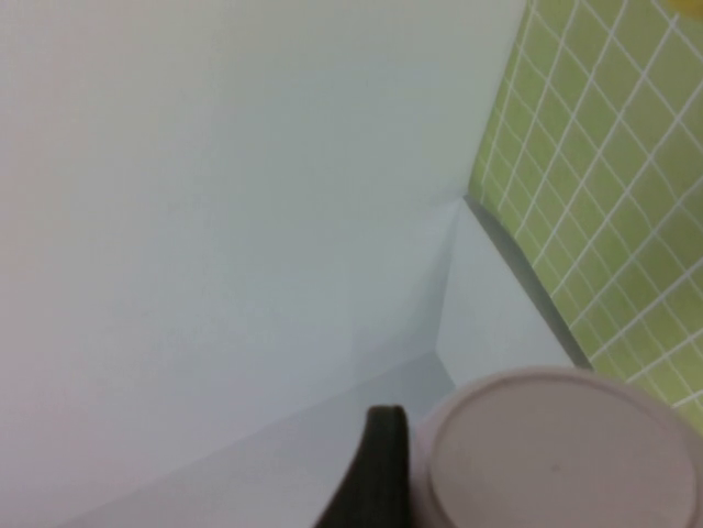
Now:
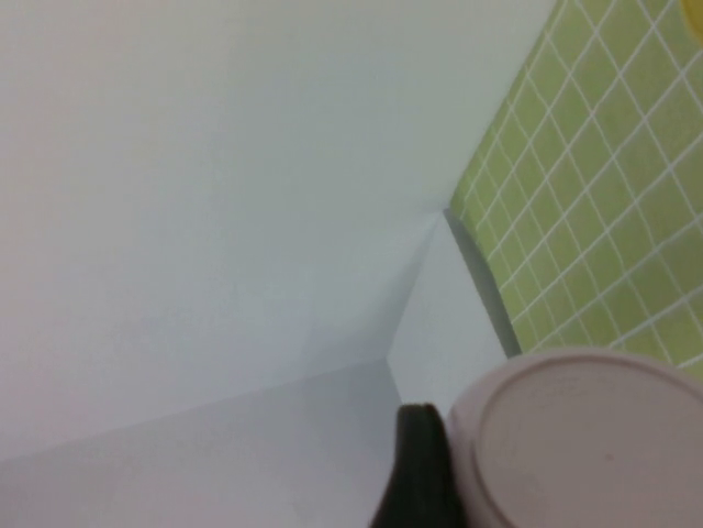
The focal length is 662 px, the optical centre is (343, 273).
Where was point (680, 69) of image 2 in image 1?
[669, 20]
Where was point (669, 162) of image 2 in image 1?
[676, 113]
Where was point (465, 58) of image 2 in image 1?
[454, 46]
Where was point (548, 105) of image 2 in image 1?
[546, 76]
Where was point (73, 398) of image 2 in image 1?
[137, 441]
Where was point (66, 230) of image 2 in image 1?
[100, 284]
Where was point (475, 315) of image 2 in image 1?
[512, 295]
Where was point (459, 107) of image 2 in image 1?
[458, 94]
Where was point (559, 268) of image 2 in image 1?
[587, 236]
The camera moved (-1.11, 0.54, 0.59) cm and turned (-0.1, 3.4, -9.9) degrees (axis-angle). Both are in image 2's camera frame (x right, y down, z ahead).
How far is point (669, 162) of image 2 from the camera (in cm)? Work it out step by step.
Match in image 1: (676, 113)
Lens distortion: small
Without the rotation = (676, 113) rotated by (0.1, -3.4, 9.9) degrees = (650, 171)
Parallax in x = 650 − 669 = -19 px
Pixels from centre = 650 − 343 = 307 px
Depth = (focal length × move right − pixels from centre × move ahead) / parallax = (662 × (-1.11) − 307 × 0.59) / (-19) = (-734.82 − 181.13) / (-19) = -915.95 / (-19) = 48.2 cm
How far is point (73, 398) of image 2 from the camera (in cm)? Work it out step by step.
Match in image 1: (137, 441)
Lens distortion: small
Without the rotation = (137, 441) rotated by (0.1, -3.4, 9.9) degrees = (67, 401)
Parallax in x = 67 − 73 = -6 px, too small to triangulate
Depth ≈ 95.1 cm
